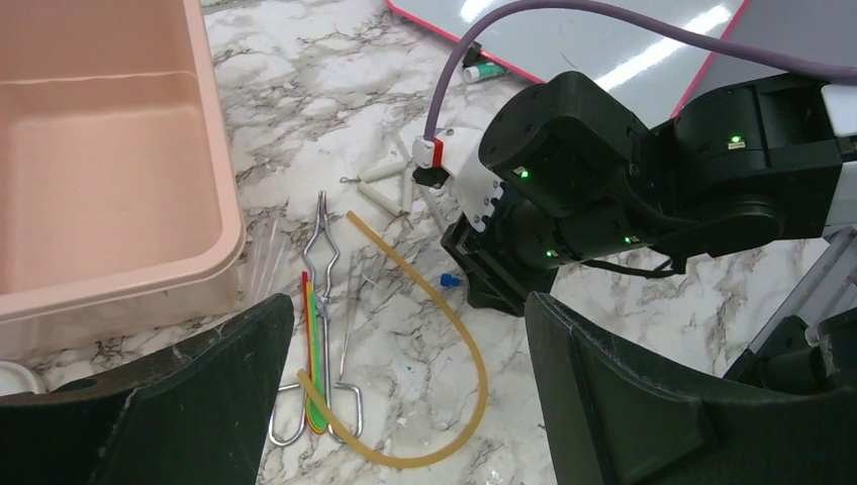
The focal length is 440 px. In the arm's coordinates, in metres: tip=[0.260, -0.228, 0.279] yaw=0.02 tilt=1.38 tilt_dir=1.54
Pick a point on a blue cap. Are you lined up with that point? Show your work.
Blue cap: at (451, 282)
Where the gripper would land if lowered straight down: (354, 415)
Offset right in the image ~ 0.087 m
Offset up in the image ~ 0.129 m
Image right, in the arm's axes = (cos(yaw), sin(yaw)) = (cos(0.02), sin(0.02)) = (1.000, 0.020)
Image up, in the arm's axes = (-sin(yaw), cos(yaw)) = (-0.020, 1.000)
Move = offset right * image right + offset up * image up = 0.087 * (1.000, 0.020) + 0.129 * (-0.020, 1.000) = (0.084, 0.131) m
New position = tip + move = (0.260, -0.228) + (0.084, 0.131) = (0.344, -0.097) m
Length of the move = sqrt(0.084**2 + 0.131**2) = 0.156 m
Lined up (within 0.02 m)? 0.156 >= 0.02, so no
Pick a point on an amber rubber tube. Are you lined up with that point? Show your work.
Amber rubber tube: at (394, 462)
Where the gripper would land if lowered straight down: (354, 415)
Offset right in the image ~ 0.035 m
Offset up in the image ~ -0.035 m
Image right, in the arm's axes = (cos(yaw), sin(yaw)) = (cos(0.02), sin(0.02)) = (1.000, 0.020)
Image up, in the arm's axes = (-sin(yaw), cos(yaw)) = (-0.020, 1.000)
Move = offset right * image right + offset up * image up = 0.035 * (1.000, 0.020) + (-0.035) * (-0.020, 1.000) = (0.036, -0.034) m
New position = tip + move = (0.260, -0.228) + (0.036, -0.034) = (0.296, -0.262) m
Length of the move = sqrt(0.036**2 + (-0.034)**2) = 0.050 m
Lined up (within 0.02 m)? 0.050 >= 0.02, so no
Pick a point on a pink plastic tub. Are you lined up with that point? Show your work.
Pink plastic tub: at (123, 227)
Where the gripper would land if lowered straight down: (354, 415)
Offset right in the image ~ -0.223 m
Offset up in the image ~ 0.156 m
Image right, in the arm's axes = (cos(yaw), sin(yaw)) = (cos(0.02), sin(0.02)) = (1.000, 0.020)
Image up, in the arm's axes = (-sin(yaw), cos(yaw)) = (-0.020, 1.000)
Move = offset right * image right + offset up * image up = -0.223 * (1.000, 0.020) + 0.156 * (-0.020, 1.000) = (-0.226, 0.152) m
New position = tip + move = (0.260, -0.228) + (-0.226, 0.152) = (0.034, -0.076) m
Length of the move = sqrt((-0.226)**2 + 0.152**2) = 0.272 m
Lined up (within 0.02 m)? 0.272 >= 0.02, so no
